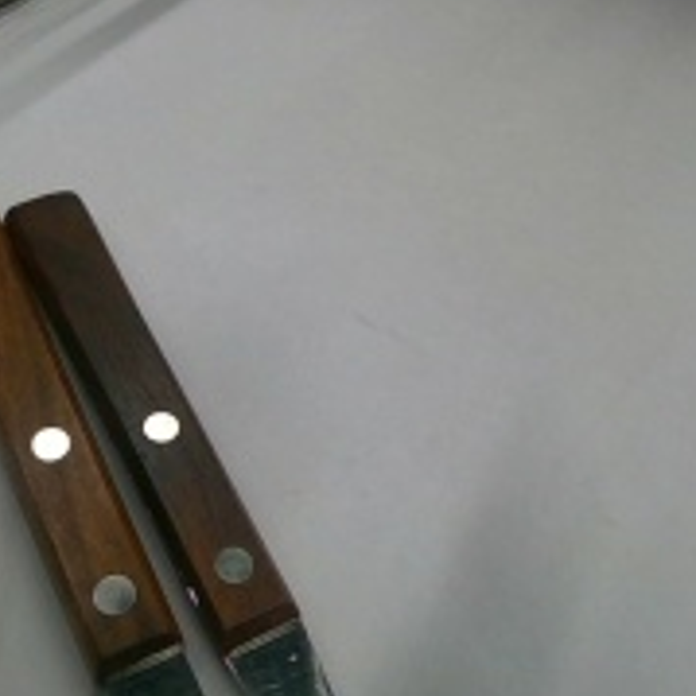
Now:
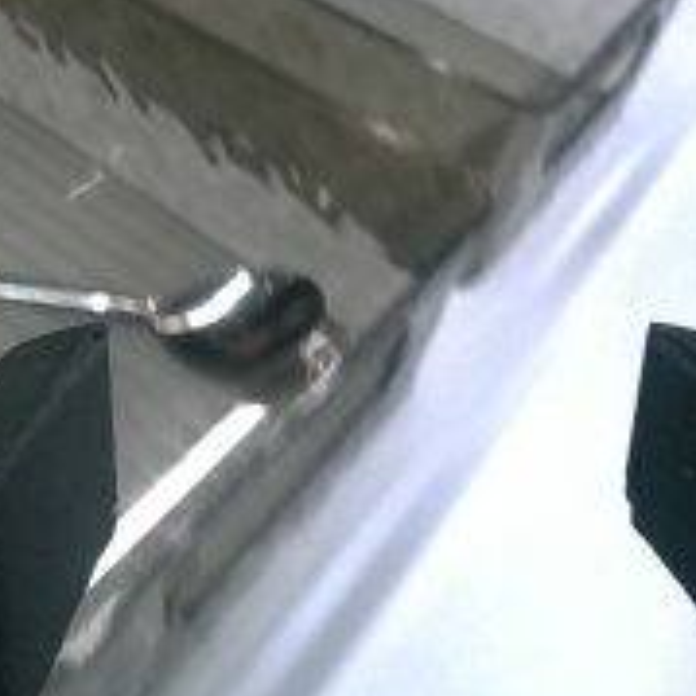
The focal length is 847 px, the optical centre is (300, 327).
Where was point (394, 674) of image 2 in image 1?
[193, 39]
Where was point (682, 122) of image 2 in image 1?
out of view
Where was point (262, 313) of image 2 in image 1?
out of view
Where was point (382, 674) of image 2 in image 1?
[182, 38]
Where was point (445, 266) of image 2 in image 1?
out of view
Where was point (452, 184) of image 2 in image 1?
out of view
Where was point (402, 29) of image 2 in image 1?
out of view
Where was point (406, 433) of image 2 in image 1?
out of view
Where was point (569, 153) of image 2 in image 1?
out of view
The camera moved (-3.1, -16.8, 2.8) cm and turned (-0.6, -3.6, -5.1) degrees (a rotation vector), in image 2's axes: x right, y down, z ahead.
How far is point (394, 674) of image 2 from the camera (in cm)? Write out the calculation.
Same point in image 1: (193, 39)
Lens distortion: small
Corrected for the turn = (193, 39) rotated by (0.6, 3.6, 5.1) degrees = (273, 25)
Shift in y = 25 − 674 = -649 px
Pixels from centre = 25 − 327 = -302 px
Depth = (focal length × move down − pixels from centre × move ahead) ÷ shift = (847 × (-16.8) − (-302) × 2.8) ÷ (-649) = (-14229.6 − (-845.6)) ÷ (-649) = -13384 ÷ (-649) = 20.6 cm
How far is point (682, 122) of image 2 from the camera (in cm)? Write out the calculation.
Same point in image 1: out of view, so can't triangulate
Estimated depth ≈ 36.9 cm
